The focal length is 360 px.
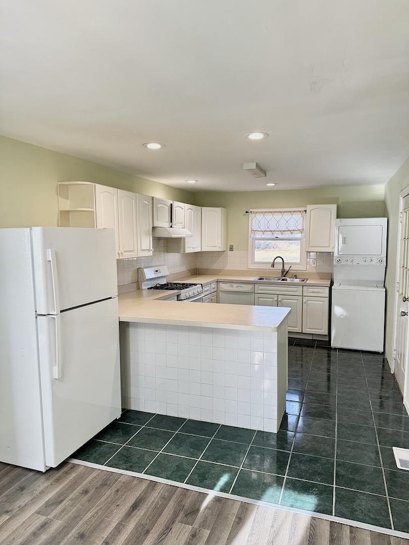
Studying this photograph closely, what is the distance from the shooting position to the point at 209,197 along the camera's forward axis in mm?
6430

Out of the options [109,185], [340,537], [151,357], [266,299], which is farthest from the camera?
[266,299]

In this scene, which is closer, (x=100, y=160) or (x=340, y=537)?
(x=340, y=537)

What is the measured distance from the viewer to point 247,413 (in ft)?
9.52

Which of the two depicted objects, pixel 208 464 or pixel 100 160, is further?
pixel 100 160

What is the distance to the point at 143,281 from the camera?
15.4 ft

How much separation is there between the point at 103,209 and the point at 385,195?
4102 mm

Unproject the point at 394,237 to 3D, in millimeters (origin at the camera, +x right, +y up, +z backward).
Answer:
(2230, 412, -4250)

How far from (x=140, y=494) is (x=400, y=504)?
149 cm

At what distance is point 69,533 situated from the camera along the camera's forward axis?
1.87 metres

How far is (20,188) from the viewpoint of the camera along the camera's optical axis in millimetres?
2889

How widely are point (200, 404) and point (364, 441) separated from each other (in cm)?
128

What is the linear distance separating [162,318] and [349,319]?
305 centimetres

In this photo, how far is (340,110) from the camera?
2.23m

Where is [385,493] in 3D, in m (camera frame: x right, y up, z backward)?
(1.07, -1.31, -2.14)

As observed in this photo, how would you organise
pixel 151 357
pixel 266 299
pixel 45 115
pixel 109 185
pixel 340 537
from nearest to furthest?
pixel 340 537, pixel 45 115, pixel 151 357, pixel 109 185, pixel 266 299

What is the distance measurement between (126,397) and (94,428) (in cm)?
59

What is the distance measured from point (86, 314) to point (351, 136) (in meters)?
2.42

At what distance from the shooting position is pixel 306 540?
5.96 feet

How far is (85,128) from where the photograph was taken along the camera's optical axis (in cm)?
261

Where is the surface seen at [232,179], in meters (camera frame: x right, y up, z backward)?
(0.38, 1.25, -4.89)

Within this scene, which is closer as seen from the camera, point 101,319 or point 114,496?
point 114,496

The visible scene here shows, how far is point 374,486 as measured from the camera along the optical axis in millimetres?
2201
